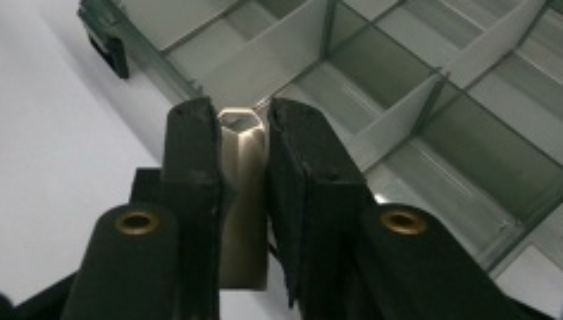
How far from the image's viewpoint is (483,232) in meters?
0.195

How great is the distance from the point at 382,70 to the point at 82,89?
12.5cm

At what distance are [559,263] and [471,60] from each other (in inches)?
2.87

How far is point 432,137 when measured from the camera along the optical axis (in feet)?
0.662

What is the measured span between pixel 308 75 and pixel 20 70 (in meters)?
0.130

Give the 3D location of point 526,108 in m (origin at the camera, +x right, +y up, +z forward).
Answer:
(0.094, 0.021, 0.218)

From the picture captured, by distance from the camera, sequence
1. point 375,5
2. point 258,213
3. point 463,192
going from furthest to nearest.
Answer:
point 375,5 > point 463,192 > point 258,213

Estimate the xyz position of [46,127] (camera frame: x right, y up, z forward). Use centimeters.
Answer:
(-9.9, 1.3, 20.6)

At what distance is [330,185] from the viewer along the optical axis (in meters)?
0.069

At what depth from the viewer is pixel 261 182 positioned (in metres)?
0.090

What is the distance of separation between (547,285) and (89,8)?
0.190 metres

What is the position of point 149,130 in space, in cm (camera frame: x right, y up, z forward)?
(-5.5, 1.2, 20.8)

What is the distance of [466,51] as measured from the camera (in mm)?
180

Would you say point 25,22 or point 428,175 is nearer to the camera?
point 428,175

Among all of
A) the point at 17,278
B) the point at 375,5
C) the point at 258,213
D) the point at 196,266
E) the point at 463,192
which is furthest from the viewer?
the point at 375,5

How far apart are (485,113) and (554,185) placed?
28 millimetres

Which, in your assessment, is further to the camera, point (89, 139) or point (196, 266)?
point (89, 139)

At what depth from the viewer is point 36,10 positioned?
0.234 meters

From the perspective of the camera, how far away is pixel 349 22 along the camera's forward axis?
193mm

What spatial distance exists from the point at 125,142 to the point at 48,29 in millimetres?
76

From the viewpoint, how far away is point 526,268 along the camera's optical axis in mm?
192

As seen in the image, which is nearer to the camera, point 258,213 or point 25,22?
point 258,213

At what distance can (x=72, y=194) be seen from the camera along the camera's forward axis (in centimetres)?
19.5
